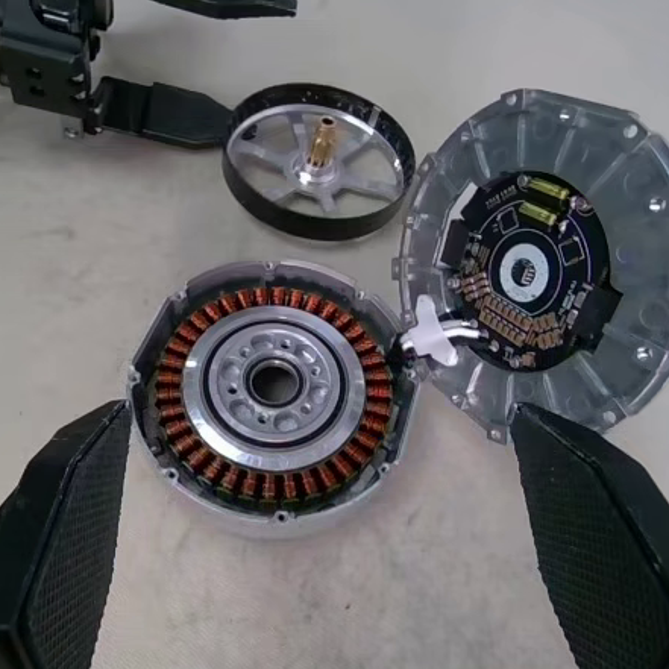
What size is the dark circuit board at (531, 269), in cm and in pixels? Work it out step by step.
True size: about 5.1 cm
Opposite edges: (498, 180), (565, 359)
Apparent size = sqrt((565 - 498)^2 + (359 - 180)^2) = 191 px
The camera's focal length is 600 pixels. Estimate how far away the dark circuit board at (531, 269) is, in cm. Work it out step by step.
Distance = focal length * true size / apparent size = 600 * 5.1 / 191 = 16.0 cm
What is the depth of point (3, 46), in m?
0.212
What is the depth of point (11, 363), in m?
0.218
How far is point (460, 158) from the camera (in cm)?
16.8
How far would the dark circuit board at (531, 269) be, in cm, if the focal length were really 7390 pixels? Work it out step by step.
Distance = focal length * true size / apparent size = 7390 * 5.1 / 191 = 197.3 cm
